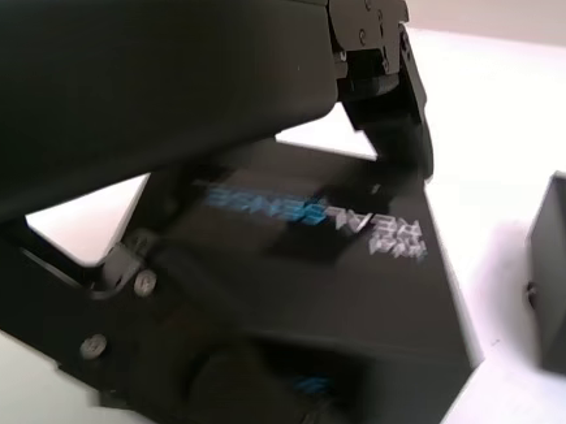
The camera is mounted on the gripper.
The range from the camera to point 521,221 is 249 millimeters.
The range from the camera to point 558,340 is 161 millimeters.
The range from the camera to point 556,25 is 561 millimeters.
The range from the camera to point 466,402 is 160 millimeters.
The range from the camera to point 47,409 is 152 millimeters.
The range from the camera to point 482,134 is 330 millimeters.
